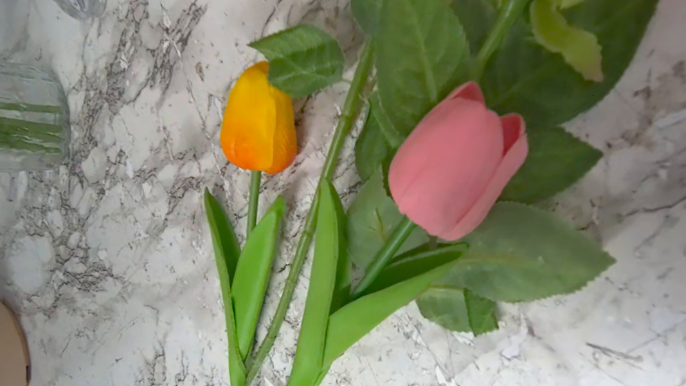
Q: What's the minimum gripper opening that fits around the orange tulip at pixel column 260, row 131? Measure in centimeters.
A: 3.1 cm
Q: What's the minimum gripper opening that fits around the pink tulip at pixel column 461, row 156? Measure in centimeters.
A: 3.3 cm
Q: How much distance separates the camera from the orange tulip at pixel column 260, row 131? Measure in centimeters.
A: 19.2 cm
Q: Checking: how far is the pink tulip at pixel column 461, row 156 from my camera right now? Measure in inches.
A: 5.1 in
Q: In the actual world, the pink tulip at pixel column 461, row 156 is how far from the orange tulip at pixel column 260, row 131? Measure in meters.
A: 0.102 m
